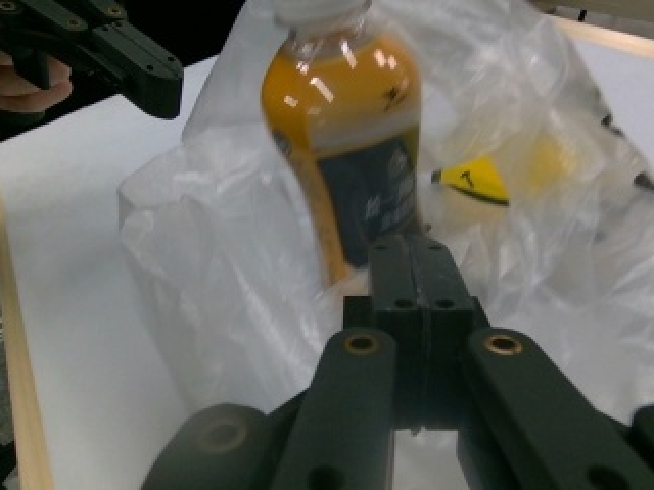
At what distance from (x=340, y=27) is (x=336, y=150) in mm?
39

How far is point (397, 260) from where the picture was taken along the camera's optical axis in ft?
0.317

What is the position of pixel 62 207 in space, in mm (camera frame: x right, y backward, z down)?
(-207, -367, -30)

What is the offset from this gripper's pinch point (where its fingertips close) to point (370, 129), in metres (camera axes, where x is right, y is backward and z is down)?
(-0.003, -0.039, -0.046)

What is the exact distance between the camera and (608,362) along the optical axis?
0.190 meters

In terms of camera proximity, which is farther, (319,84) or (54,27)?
(54,27)

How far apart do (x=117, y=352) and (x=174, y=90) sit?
146 mm

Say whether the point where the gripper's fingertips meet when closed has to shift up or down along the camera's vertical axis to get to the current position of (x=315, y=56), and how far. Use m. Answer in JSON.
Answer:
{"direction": "up", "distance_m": 0.067}

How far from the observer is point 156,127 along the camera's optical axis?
16.90 inches

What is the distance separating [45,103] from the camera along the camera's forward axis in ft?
0.884

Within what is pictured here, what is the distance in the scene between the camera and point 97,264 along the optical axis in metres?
0.310

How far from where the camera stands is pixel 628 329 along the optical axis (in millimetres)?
197

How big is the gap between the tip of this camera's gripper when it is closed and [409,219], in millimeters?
84

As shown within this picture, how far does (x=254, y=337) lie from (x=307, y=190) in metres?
0.092

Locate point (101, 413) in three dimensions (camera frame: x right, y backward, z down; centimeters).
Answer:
(-11.2, -23.0, 8.4)

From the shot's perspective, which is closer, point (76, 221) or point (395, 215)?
point (395, 215)

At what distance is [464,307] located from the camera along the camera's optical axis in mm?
77

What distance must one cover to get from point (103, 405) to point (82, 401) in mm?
13

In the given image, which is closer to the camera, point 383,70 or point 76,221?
point 383,70

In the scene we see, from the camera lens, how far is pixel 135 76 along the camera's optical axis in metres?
0.203

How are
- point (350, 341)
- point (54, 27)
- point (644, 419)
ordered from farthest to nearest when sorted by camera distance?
point (54, 27) → point (350, 341) → point (644, 419)

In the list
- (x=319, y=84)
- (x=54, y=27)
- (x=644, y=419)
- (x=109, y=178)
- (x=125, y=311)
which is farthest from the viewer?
(x=109, y=178)

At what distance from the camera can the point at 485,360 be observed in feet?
0.209

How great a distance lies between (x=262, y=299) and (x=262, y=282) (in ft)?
0.038

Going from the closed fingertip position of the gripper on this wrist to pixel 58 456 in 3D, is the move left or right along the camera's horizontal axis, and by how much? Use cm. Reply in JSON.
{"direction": "left", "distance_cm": 14.4}

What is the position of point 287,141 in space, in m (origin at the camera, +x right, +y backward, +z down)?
(-0.014, -0.159, -0.037)

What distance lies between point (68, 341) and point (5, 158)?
0.272m
